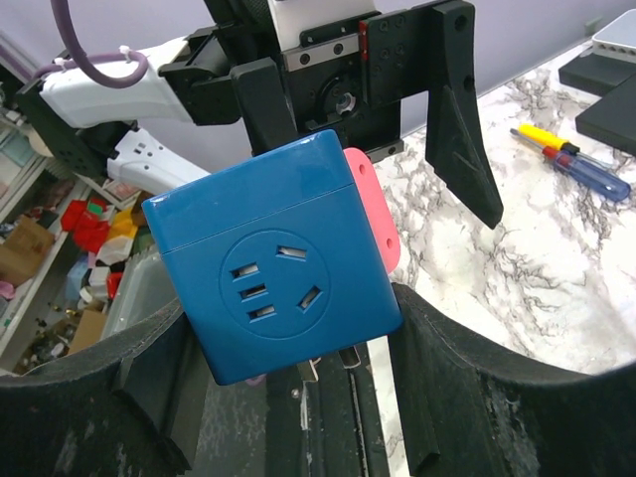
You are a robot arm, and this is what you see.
Find the depth of pixel 412,44. Measure in millimetres. No need to be exact.
221

Find the depth of pixel 337,68. Measure in millimetres. No need to be exact.
229

Find the depth of pixel 120,396. Measure in millimetres. No need to be exact.
71

Find the depth of pixel 258,66. Measure in millimetres. No need to be exact.
187

Find the depth of pixel 621,248. Measure in millimetres. No need to be exact.
404

Find the depth of pixel 69,365. Measure in millimetres. No need to be exact.
73

Depth reading at pixel 32,232 (millimetres)? No need to be exact.
2007

